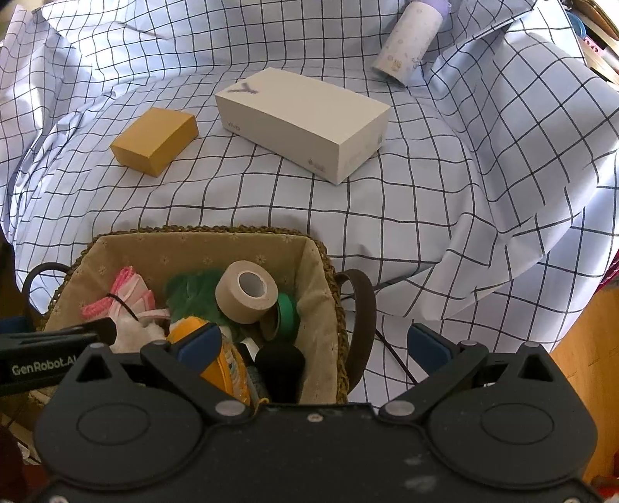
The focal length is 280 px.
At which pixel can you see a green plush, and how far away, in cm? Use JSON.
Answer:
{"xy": [193, 290], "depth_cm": 23.2}

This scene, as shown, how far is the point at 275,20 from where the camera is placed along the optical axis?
1.226 ft

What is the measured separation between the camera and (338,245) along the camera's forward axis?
0.835ft

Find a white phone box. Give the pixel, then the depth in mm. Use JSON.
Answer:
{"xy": [305, 120], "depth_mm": 246}

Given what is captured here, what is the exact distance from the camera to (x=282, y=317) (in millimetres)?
234

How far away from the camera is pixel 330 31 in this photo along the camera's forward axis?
0.391 metres

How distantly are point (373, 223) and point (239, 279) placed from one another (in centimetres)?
12.9

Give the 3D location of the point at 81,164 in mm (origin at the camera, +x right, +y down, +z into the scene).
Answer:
(-352, -134, 307)

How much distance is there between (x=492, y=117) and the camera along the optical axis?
0.260 meters

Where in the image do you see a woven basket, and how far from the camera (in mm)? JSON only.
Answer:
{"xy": [193, 229], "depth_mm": 244}

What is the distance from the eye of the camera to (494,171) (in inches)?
10.56

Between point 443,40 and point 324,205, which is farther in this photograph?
point 443,40

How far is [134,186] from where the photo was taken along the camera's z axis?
0.930 feet

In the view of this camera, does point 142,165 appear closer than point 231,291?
No

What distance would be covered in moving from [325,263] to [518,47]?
12.44 inches

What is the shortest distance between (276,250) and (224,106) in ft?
0.612

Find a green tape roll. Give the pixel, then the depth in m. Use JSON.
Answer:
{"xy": [288, 313], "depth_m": 0.237}

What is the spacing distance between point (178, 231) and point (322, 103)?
187 mm

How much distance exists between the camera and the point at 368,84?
0.388 meters

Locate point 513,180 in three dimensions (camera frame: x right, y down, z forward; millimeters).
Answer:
(198, -74, 235)

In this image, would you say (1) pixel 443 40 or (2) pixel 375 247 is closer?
(2) pixel 375 247

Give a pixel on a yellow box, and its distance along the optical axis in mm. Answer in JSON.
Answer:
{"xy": [154, 141], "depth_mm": 275}

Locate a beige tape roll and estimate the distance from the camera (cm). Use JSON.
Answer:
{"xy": [247, 294], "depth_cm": 23.1}
